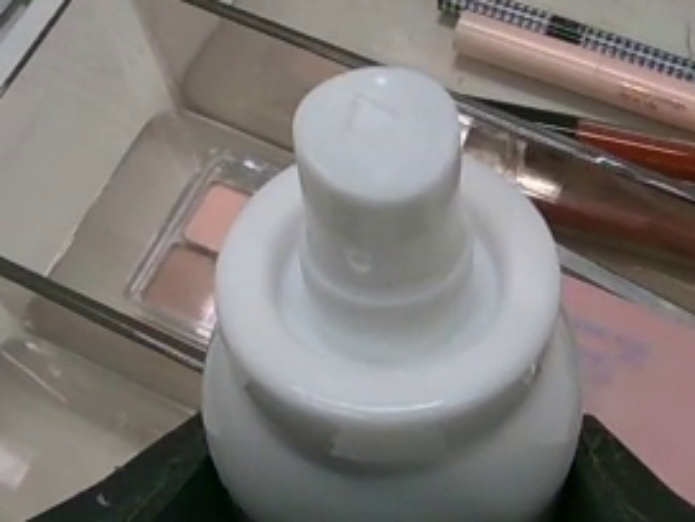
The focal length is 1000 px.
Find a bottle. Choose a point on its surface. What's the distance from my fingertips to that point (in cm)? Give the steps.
Where the fingertips would meet: pixel (396, 432), depth ≈ 14.9 cm
Bottle: pixel (388, 406), depth ≈ 9.7 cm
Forward = object depth − fingertip depth = 9.7 − 14.9 = -5.2 cm
Right of the fingertips ≈ 0.1 cm
Down from the fingertips ≈ -0.8 cm
Distance = √(forward² + right² + down²) = √((-5.2)² + 0.1² + (-0.8)²) = 5.3 cm
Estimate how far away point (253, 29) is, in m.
0.236
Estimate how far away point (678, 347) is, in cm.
22.5
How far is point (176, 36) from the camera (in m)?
0.265
